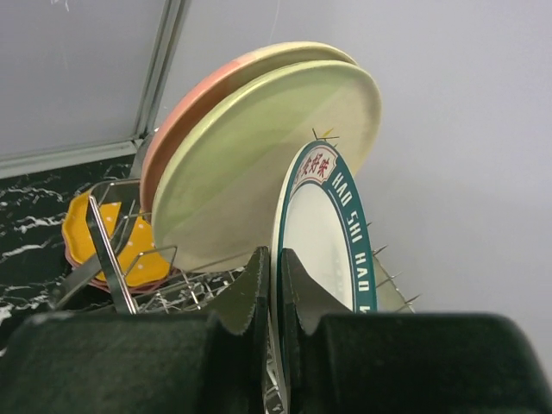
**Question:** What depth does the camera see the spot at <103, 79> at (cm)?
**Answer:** Approximately 65.1 centimeters.

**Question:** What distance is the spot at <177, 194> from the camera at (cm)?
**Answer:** Approximately 20.6 centimeters.

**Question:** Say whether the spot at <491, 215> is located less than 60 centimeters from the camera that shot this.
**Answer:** Yes.

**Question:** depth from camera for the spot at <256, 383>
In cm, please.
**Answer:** Approximately 5.9 centimeters.

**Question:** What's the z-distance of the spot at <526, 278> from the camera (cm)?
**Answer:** Approximately 39.1 centimeters.

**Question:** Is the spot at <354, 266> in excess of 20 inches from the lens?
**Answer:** No.

